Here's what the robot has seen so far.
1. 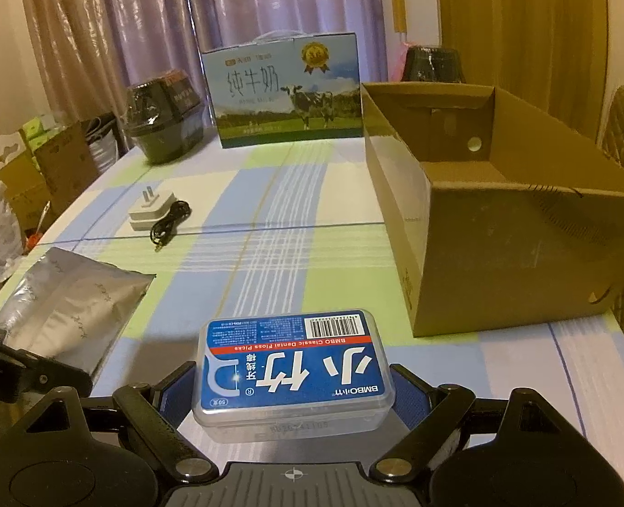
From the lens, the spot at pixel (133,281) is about 0.212 m away.
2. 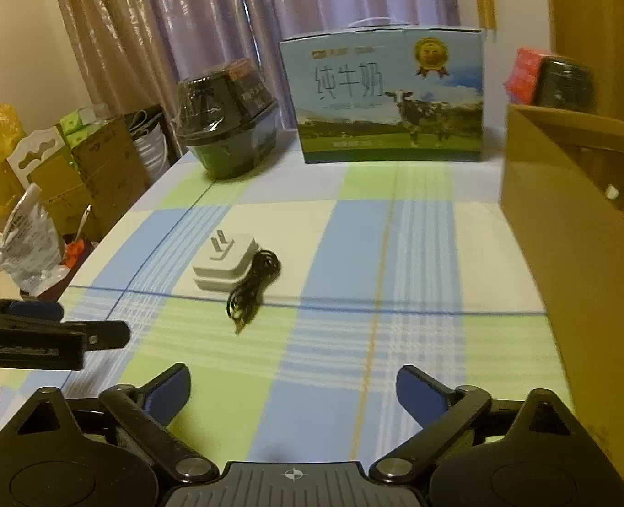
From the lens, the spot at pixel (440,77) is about 0.394 m away.
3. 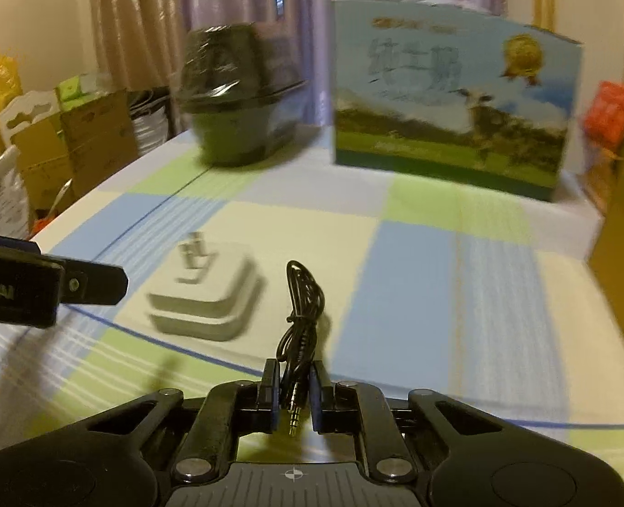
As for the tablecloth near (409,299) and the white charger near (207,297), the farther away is the tablecloth.
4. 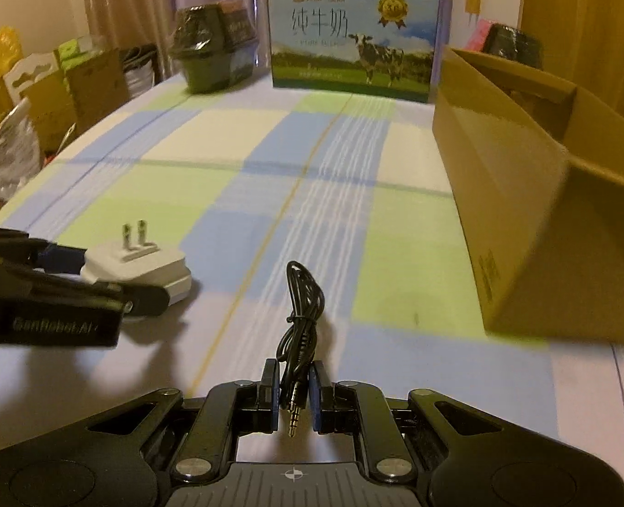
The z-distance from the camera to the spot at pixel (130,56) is 1.239 m.
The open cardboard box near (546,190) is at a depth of 0.139 m.
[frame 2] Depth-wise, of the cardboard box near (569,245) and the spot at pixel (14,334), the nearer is the spot at pixel (14,334).
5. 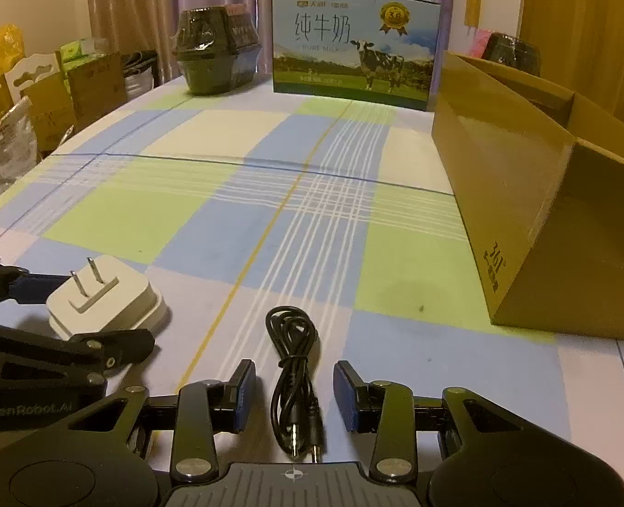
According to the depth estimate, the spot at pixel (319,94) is 0.561 m from the camera.
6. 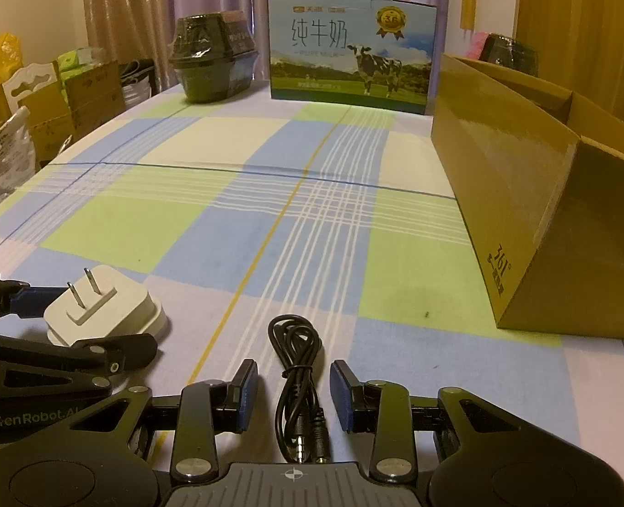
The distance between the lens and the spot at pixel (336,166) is 0.364 m.
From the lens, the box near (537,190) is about 0.156 m away.
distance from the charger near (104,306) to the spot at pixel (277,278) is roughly 0.111 m
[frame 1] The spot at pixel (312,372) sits 0.121 m from the camera.
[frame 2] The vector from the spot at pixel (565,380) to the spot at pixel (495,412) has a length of 0.195 m.
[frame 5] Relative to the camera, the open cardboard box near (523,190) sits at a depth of 0.171 m.
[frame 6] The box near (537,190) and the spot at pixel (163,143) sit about 0.436 m from each other.
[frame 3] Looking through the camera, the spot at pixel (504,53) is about 0.264 m away.
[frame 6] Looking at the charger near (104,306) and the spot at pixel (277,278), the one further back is the spot at pixel (277,278).
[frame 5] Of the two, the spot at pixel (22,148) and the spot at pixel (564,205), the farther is the spot at pixel (22,148).
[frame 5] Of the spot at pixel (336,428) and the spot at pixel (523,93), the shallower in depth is the spot at pixel (336,428).
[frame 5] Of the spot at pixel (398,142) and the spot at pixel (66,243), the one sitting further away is the spot at pixel (398,142).
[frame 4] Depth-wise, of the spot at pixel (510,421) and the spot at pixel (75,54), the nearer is the spot at pixel (510,421).
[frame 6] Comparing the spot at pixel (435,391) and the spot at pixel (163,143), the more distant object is the spot at pixel (163,143).
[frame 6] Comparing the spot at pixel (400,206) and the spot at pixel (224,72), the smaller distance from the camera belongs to the spot at pixel (400,206).
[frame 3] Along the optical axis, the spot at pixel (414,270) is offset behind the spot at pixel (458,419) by 0.166 m.
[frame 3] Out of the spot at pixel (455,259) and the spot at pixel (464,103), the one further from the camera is the spot at pixel (464,103).
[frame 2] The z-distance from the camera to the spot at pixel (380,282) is 0.312 m.
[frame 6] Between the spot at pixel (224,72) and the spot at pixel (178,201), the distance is 0.363 m.
